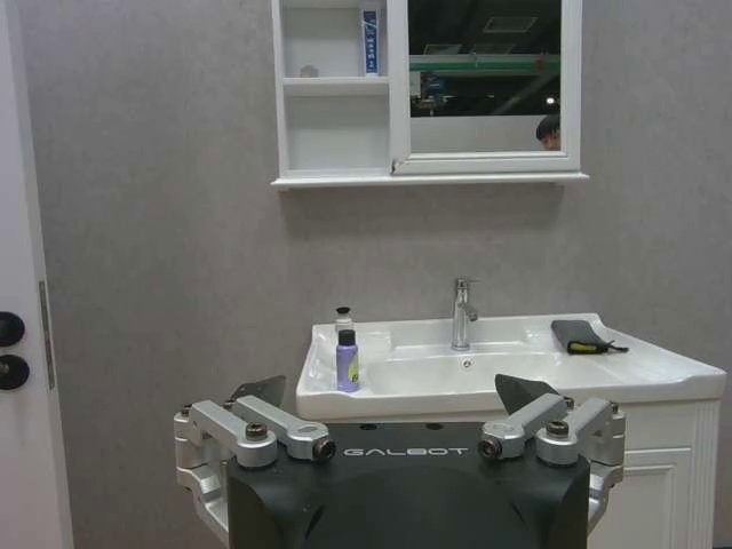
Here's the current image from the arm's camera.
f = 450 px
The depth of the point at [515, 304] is 4.2 feet.
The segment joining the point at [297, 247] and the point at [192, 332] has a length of 1.2 feet.
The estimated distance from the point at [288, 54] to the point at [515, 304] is 3.0 feet.
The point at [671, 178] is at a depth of 4.1 feet.
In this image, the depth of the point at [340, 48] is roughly 3.8 feet.
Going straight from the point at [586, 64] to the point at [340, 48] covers 2.2 feet.
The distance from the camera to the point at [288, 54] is 3.8 feet.
